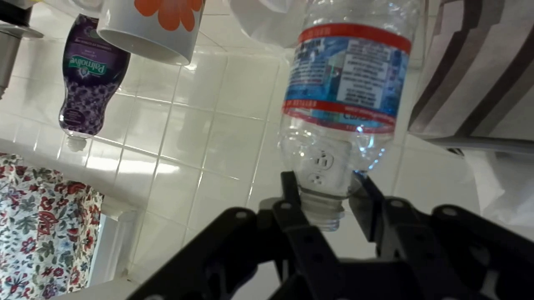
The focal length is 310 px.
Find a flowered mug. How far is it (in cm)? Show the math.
Pixel: (149, 26)
Endpoints: (97, 32), (197, 32)
Size in the image = 197 - 97 = 100 px
Real size ≈ 8.8 cm
Distance = focal length * real size / size in the image = 310 * 8.8 / 100 = 27.3 cm
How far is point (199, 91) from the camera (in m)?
0.59
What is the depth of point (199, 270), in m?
0.09
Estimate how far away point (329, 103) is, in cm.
13.7
